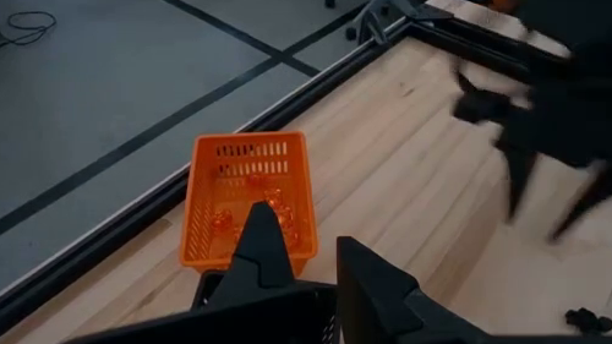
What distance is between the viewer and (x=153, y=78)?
2.06m

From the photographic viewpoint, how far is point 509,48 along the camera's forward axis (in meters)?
0.62

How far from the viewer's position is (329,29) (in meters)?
2.42

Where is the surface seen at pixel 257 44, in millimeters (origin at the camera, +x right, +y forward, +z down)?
(-275, 2307, -727)

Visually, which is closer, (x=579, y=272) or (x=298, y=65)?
(x=579, y=272)

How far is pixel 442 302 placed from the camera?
35.6 cm

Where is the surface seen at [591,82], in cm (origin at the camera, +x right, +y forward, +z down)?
(17.7, 24.2, -5.5)

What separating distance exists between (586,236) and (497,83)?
271 mm

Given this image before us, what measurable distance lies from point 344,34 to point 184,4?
1.08 meters

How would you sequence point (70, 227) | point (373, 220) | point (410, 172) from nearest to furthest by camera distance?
point (373, 220) < point (410, 172) < point (70, 227)

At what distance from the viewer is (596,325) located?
0.33 metres

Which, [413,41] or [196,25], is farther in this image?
[196,25]

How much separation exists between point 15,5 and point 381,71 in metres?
2.90

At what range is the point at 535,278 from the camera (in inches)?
14.66

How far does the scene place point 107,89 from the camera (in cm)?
198.9

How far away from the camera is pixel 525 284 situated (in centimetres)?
36.8

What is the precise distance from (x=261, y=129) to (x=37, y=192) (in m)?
1.44

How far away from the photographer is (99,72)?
2.08m

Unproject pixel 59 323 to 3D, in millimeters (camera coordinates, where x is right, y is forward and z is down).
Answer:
(-215, 342, 133)

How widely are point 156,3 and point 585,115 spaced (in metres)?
2.86

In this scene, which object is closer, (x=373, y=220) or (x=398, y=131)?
(x=373, y=220)

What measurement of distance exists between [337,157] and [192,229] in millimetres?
200

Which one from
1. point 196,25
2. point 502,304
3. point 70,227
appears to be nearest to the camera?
point 502,304
